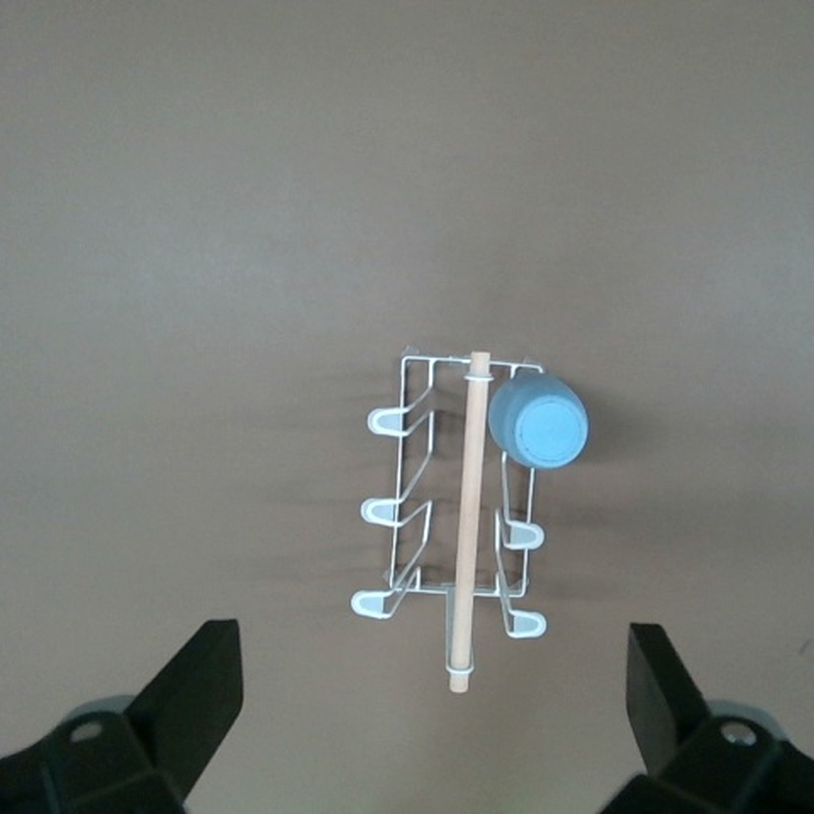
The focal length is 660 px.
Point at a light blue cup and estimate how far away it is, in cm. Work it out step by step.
Pixel: (540, 424)
Edges: (508, 451), (570, 389)
Size in the image = sqrt((570 - 508)^2 + (451 - 389)^2) = 88 px
True size ≈ 6.4 cm
Depth = focal length * true size / size in the image = 660 * 6.4 / 88 = 48.0 cm
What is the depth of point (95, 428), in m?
0.625
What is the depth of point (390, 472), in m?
0.637
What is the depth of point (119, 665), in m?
0.656
